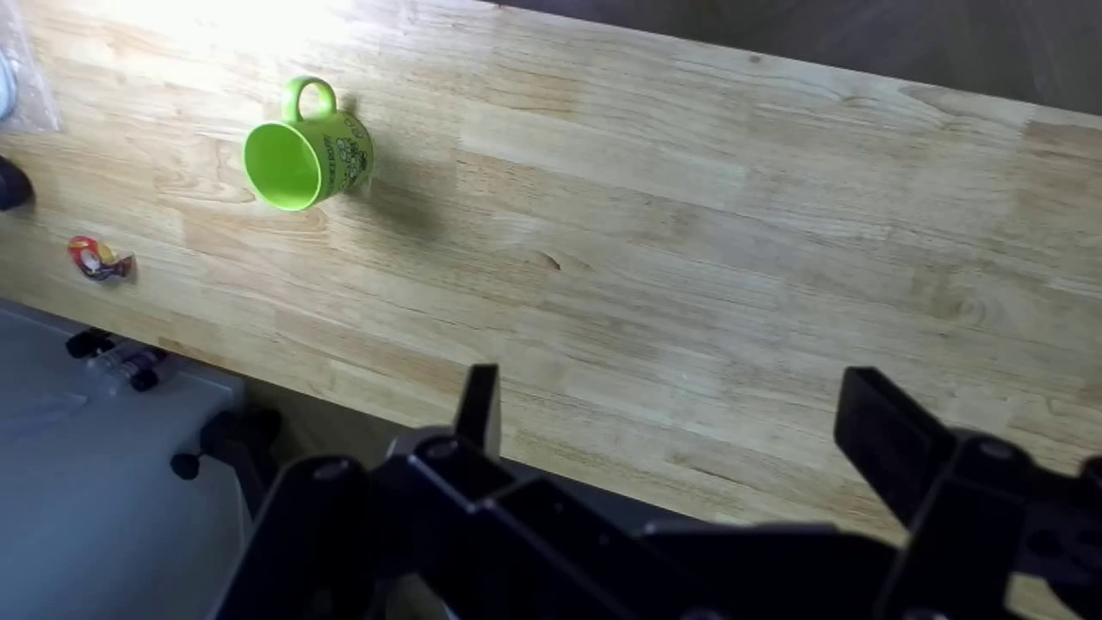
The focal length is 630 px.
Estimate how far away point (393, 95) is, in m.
0.64
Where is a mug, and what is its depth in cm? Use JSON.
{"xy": [343, 156], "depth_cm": 62.0}
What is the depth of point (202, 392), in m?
1.80
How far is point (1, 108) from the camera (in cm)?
77.0
